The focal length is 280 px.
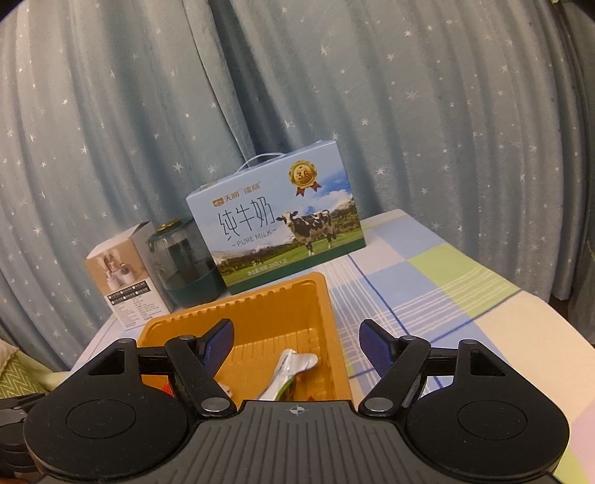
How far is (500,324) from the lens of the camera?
9.70 inches

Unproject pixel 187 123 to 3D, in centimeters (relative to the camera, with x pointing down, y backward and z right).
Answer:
(-29.4, -52.3, -24.2)

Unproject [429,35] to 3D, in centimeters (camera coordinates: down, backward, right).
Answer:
(-62.5, -52.5, 36.9)

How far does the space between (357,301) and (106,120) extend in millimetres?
730

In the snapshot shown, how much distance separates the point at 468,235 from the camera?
2.624 ft

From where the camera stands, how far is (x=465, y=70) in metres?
0.58

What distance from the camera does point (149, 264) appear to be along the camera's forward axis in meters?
0.50

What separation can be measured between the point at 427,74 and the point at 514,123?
1.263 feet

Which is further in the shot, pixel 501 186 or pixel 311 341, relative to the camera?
pixel 501 186

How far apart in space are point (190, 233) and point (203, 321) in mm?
192

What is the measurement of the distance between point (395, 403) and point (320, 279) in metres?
0.27

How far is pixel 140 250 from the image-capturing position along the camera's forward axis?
48.4 cm

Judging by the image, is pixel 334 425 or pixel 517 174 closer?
pixel 334 425

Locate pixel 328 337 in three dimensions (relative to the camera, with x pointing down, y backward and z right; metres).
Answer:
(0.073, -0.247, 0.028)

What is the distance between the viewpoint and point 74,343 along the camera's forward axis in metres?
0.83

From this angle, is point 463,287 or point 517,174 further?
point 517,174

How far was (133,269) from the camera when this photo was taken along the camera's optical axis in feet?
1.57

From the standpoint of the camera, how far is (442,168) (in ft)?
2.14

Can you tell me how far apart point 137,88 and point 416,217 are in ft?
2.79

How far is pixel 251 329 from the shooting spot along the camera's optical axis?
0.36 m

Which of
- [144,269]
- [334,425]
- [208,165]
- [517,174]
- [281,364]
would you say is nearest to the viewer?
[334,425]

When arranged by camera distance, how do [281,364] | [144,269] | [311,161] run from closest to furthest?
[281,364] < [311,161] < [144,269]

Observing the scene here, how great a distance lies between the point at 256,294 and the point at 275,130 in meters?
0.46
